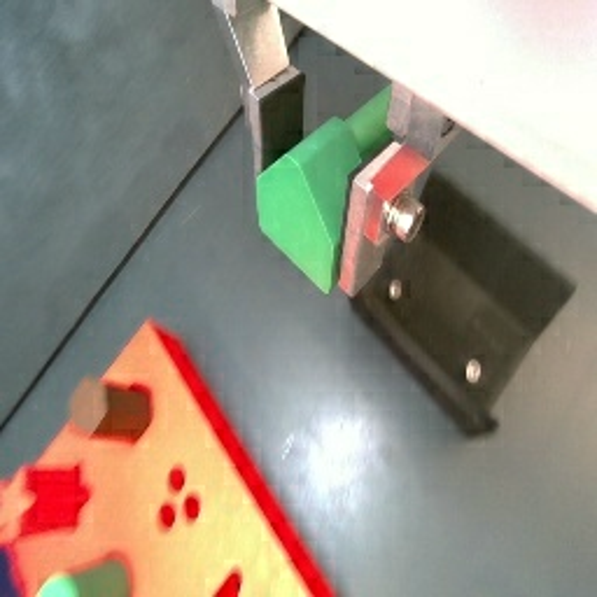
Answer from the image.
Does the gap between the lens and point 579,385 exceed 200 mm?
Yes

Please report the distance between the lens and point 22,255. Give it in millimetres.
Around 357 mm

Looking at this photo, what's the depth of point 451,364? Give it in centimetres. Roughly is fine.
Around 28 cm

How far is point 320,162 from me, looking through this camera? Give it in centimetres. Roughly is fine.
Around 13 cm

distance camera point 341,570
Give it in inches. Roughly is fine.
Around 11 in

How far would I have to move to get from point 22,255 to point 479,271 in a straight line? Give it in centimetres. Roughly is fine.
Around 42 cm

